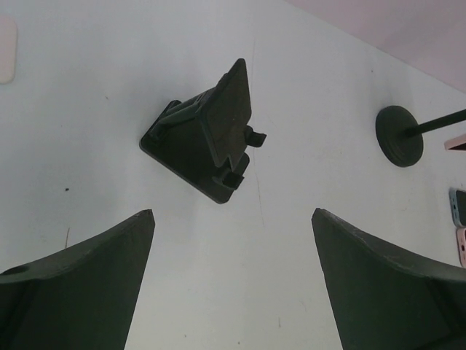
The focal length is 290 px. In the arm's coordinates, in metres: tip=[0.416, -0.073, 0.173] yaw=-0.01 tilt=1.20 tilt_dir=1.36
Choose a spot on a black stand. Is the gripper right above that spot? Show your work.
Black stand: at (191, 149)
Spot straight below the gripper: (163, 232)
Offset right in the picture ~ 0.023 m
Offset up in the picture ~ 0.089 m
Picture right, in the arm's axes = (cos(yaw), sin(yaw)) = (cos(-0.01), sin(-0.01)) = (1.000, -0.010)
Picture up, in the arm's axes = (-sin(yaw), cos(yaw)) = (0.010, 1.000)
Move = offset right * picture right + offset up * picture up = 0.023 * (1.000, -0.010) + 0.089 * (0.010, 1.000) = (0.024, 0.089) m
Target = tip + move = (0.416, -0.073) + (0.024, 0.089) = (0.440, 0.016) m
Distance to move = sqrt(0.024**2 + 0.089**2) = 0.092 m
Lined up (within 0.02 m)? 0.092 >= 0.02, so no
